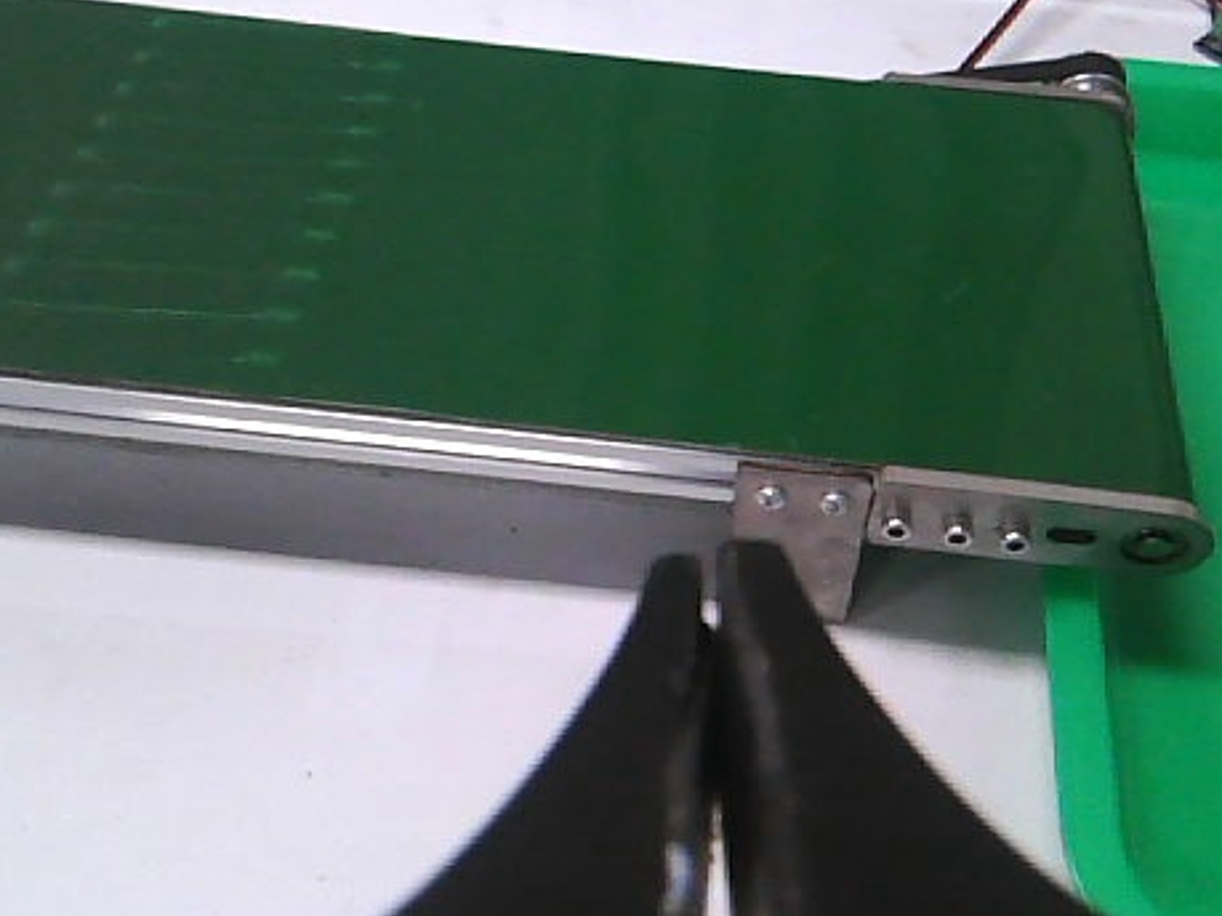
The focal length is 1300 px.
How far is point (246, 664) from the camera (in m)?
0.350
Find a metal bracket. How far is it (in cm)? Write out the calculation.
Pixel: (808, 509)
Opposite edges: (733, 534), (860, 547)
Apparent size = √((860 - 733)² + (547 - 534)²) = 128 px
True size ≈ 3.2 cm
Depth = focal length · true size / apparent size = 1300 · 3.2 / 128 = 32.5 cm
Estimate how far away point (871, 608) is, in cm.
36.2
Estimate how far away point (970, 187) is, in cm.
36.6
